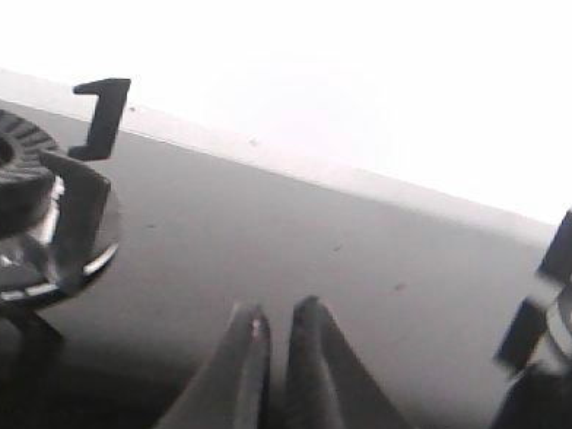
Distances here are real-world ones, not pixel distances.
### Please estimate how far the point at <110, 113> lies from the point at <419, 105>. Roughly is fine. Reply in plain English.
The segment joining the point at <110, 113> and the point at <419, 105> has a length of 32 cm.

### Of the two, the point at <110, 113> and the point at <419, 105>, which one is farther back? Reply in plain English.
Of the point at <110, 113> and the point at <419, 105>, the more distant from the viewpoint is the point at <419, 105>.

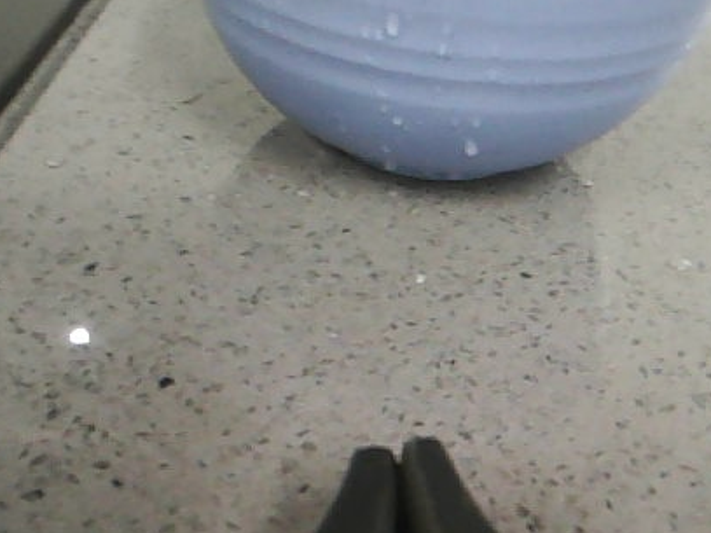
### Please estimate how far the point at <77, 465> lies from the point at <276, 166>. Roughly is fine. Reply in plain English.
The segment joining the point at <77, 465> and the point at <276, 166> has a length of 11 cm.

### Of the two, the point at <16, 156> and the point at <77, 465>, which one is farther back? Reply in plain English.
Of the point at <16, 156> and the point at <77, 465>, the more distant from the viewpoint is the point at <16, 156>.

